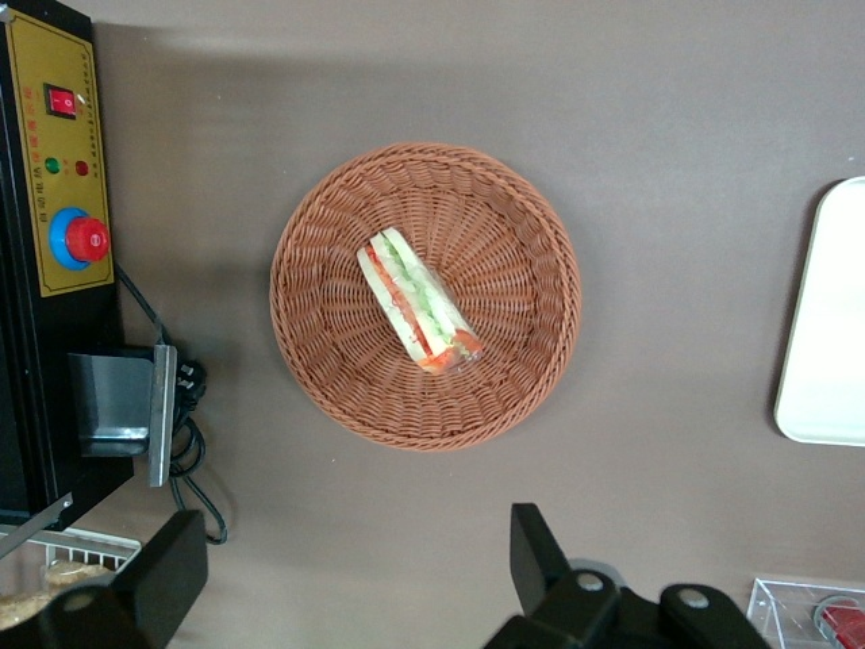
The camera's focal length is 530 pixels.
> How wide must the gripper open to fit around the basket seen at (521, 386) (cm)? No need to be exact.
approx. 29 centimeters
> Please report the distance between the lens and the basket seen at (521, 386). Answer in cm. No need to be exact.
approx. 51 centimeters
